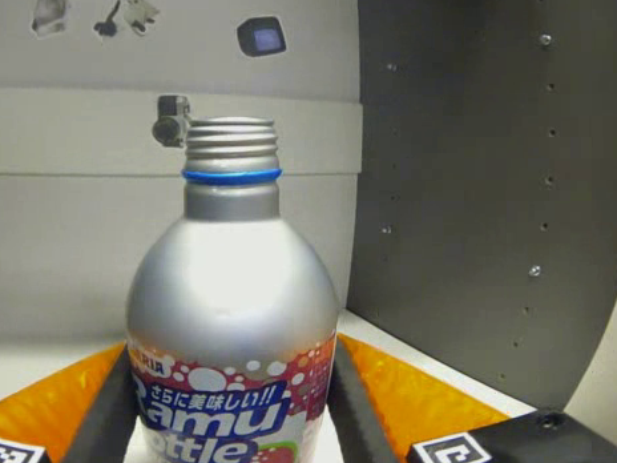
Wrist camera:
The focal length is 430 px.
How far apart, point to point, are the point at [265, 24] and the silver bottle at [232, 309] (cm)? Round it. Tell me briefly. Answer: Somewhere around 33 centimetres.
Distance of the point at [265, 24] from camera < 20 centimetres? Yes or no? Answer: no
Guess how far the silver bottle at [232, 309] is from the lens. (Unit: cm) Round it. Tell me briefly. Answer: Close to 10 centimetres.
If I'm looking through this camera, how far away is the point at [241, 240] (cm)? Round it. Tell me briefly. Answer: Maybe 11 centimetres.
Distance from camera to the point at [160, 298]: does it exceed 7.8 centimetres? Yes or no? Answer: yes
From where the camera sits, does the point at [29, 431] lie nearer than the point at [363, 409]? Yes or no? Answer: yes
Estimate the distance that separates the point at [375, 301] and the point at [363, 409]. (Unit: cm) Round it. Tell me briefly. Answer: Roughly 31 centimetres in a straight line.
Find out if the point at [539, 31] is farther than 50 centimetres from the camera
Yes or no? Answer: no
